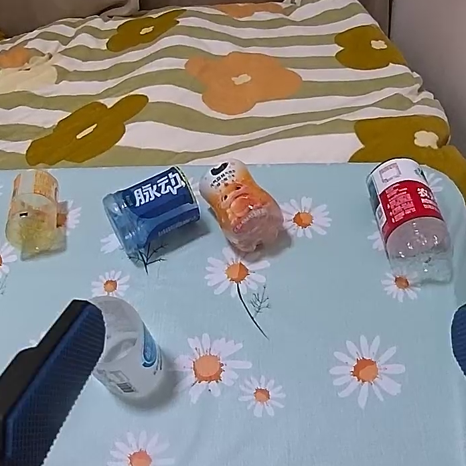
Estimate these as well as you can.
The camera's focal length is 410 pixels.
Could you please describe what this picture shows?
Several plastic bottles or cut bottle pieces lie on a light blue surface printed with daisies, in front of bedding with wavy stripes and large flowers, with dark gripper fingers at the edges.

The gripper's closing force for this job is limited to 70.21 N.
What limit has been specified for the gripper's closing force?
70.21 N

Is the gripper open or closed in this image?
The gripper is open.

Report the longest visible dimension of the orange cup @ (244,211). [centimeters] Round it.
10

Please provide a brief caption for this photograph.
Plastic bottles on a daisy-patterned surface

